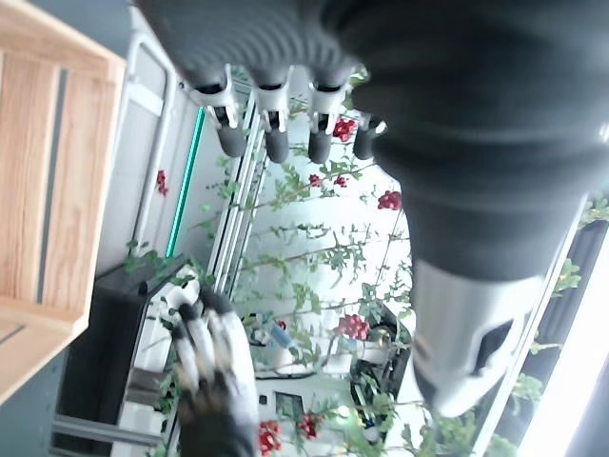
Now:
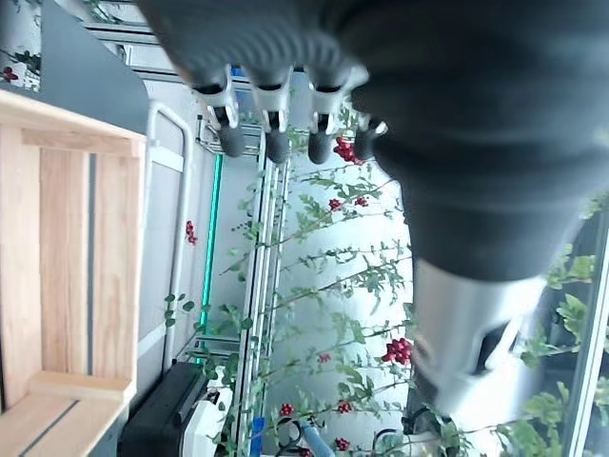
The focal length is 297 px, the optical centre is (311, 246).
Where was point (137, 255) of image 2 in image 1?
[102, 188]
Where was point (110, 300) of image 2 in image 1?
[68, 230]
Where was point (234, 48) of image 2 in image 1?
on the gripper
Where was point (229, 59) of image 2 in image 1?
on the gripper
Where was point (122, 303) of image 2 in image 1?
[80, 235]
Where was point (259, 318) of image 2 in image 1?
[222, 278]
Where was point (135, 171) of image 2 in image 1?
[110, 97]
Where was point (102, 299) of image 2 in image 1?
[59, 228]
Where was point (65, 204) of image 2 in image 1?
[28, 119]
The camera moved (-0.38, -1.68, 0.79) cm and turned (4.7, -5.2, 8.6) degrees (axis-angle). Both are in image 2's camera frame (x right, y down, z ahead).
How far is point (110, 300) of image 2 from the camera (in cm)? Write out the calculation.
In image 1: (68, 230)
Lens distortion: small
Corrected for the turn = (68, 230) rotated by (-4.7, 5.2, -8.6) degrees = (111, 287)
Shift in y = 287 - 300 = -13 px
Pixels from centre = 287 - 246 = 41 px
Depth = (focal length · move down - pixels from centre · move ahead) / shift = (297 · (-1.68) - 41 · 0.79) / (-13) = (-498.96 - 32.39) / (-13) = -531.35 / (-13) = 40.9 cm
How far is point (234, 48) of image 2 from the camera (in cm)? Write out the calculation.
In image 1: it moves with the camera, so can't triangulate
Depth ≈ 8.3 cm
